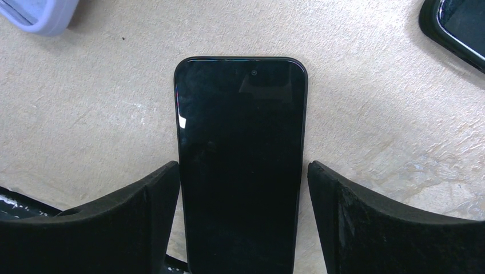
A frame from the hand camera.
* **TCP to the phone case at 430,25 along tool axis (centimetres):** 4.0
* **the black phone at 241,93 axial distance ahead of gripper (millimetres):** 22
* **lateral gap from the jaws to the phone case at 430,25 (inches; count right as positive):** 3.7
